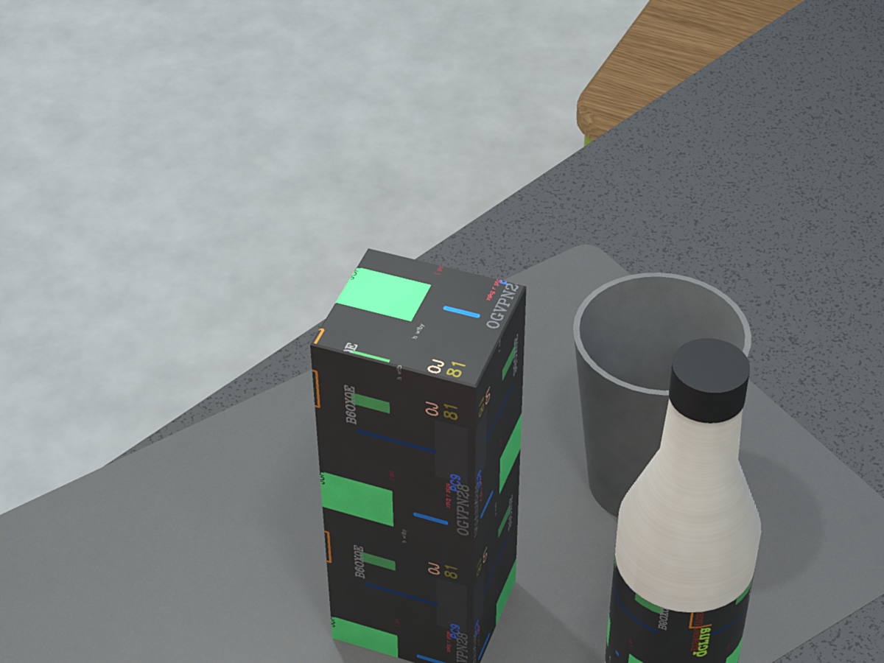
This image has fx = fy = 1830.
Give the depth of the point at (122, 65) relative to the camera. Report lengths in centimetres. A rough figure will do. Leave out the unit.
=> 258
What depth does the camera see the box at (420, 456) at in centimetres? A rough figure will do. Leave out the unit.
=> 78
Of the two, the point at (362, 451) and the point at (380, 29), which is closest to the camera?
=> point at (362, 451)
What distance is the cup at (641, 355) from the camera at in centimetres? A rough figure will do. Leave out the unit.
=> 95
Compare the bottle at (689, 524) with the point at (790, 80): which one is closer to the camera?
=> bottle at (689, 524)
Assess if the point at (873, 250) is at a larger distance from the camera than the point at (832, 613). Yes or no?
=> yes
